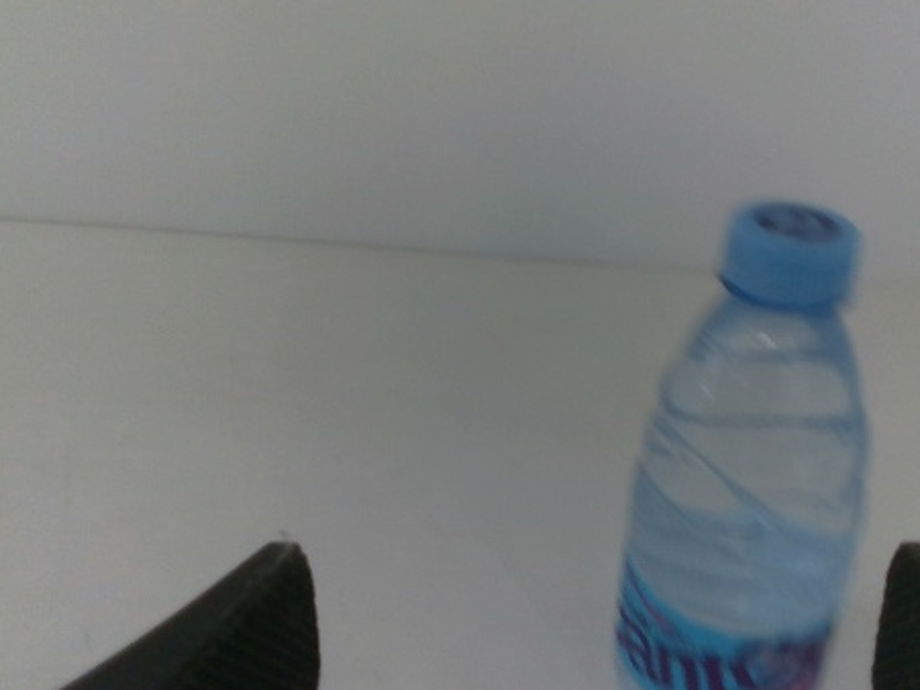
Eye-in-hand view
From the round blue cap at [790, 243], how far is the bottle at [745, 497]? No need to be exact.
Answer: Looks like 0.07 meters.
